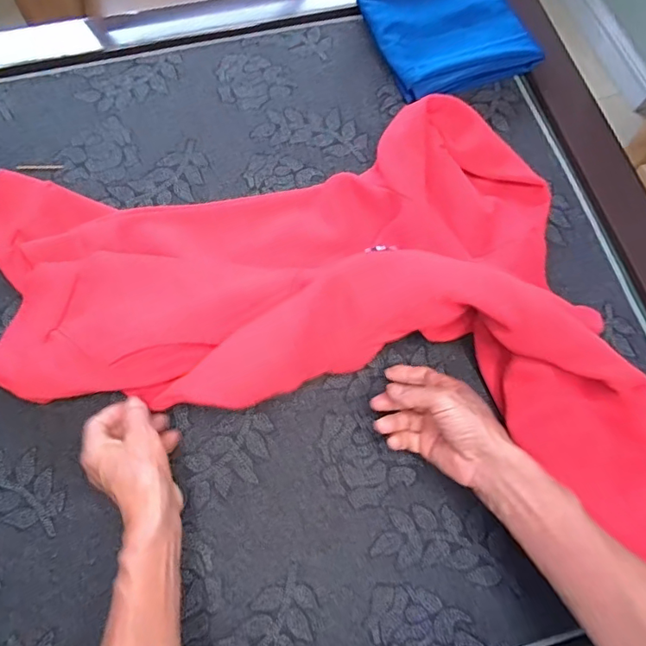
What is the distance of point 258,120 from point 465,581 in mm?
569

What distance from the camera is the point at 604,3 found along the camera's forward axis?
1.591m

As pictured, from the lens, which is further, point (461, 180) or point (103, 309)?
point (461, 180)

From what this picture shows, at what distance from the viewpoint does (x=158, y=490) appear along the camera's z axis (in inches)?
16.21

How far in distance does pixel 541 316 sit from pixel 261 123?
40.9 centimetres

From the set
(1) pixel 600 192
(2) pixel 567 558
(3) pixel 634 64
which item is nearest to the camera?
(2) pixel 567 558

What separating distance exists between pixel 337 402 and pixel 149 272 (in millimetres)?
243

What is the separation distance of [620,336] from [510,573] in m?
0.286

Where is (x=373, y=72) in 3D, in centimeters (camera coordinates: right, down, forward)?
(6.5, -34.0, 67.6)

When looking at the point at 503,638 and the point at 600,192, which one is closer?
the point at 503,638

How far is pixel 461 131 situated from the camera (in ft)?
1.980

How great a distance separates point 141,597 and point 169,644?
38mm

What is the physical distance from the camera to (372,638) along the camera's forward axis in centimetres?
48.4

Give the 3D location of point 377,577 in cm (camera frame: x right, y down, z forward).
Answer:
(4.9, 24.0, 50.2)

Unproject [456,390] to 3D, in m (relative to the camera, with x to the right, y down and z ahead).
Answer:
(0.116, 0.058, 0.465)

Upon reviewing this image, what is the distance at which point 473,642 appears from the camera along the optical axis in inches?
19.35

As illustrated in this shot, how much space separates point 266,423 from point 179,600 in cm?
18.7

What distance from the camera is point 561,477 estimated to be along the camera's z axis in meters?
0.505

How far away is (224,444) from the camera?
0.526m

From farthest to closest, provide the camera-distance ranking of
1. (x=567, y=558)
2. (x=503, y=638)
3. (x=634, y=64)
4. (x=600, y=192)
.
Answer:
(x=634, y=64) > (x=600, y=192) > (x=503, y=638) > (x=567, y=558)

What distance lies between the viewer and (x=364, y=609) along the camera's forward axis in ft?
1.611

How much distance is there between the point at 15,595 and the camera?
1.516 feet
